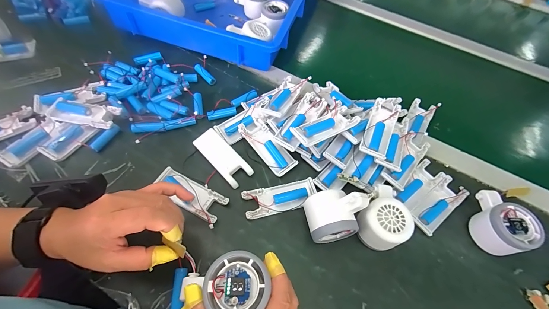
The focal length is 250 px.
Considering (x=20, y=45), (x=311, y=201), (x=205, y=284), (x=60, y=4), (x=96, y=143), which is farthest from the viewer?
(x=60, y=4)

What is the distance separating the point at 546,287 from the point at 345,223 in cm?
28.4

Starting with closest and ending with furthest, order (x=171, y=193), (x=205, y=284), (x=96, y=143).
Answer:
(x=205, y=284) < (x=171, y=193) < (x=96, y=143)

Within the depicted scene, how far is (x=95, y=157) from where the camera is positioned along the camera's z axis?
38.9 centimetres

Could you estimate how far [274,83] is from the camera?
0.48 m

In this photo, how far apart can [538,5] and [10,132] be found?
1256 mm

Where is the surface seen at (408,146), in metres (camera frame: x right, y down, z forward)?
(0.218, -0.012, 0.412)

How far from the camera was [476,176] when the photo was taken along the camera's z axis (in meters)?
0.41

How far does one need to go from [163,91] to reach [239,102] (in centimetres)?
13.6

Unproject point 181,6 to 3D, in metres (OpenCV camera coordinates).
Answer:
(-0.192, -0.303, 0.522)

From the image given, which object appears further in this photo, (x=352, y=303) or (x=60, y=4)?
(x=60, y=4)

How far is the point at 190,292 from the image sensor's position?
0.22 meters

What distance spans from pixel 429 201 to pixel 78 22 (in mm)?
754

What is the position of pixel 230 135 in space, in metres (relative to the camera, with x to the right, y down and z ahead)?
(-0.071, -0.030, 0.412)

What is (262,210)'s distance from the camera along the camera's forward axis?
0.35m

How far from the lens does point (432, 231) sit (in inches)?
13.91

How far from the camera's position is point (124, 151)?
15.50 inches

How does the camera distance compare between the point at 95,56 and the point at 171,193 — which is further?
the point at 95,56

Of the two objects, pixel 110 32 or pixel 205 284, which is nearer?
pixel 205 284

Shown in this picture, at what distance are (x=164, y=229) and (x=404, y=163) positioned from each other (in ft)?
1.14

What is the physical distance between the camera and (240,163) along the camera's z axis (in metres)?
0.38

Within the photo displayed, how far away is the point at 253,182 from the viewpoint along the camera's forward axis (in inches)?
15.14

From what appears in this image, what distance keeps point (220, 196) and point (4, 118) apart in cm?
36.6
